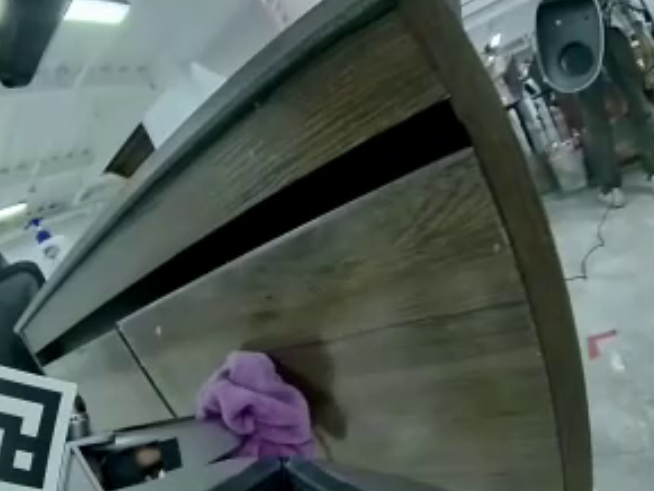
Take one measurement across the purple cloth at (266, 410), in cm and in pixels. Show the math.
True size ≈ 5.1 cm
Opposite edges: (238, 436), (291, 387)
Size in pixels = √((291 - 238)² + (436 - 387)²) = 72 px
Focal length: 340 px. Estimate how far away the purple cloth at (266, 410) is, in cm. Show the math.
Distance from the camera = focal length · true size / size in pixels = 340 · 5.1 / 72 = 24.1 cm
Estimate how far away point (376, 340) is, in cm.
20.3
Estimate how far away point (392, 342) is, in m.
0.199
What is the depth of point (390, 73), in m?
0.136
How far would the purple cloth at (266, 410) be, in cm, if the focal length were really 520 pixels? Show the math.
Distance from the camera = focal length · true size / size in pixels = 520 · 5.1 / 72 = 36.8 cm
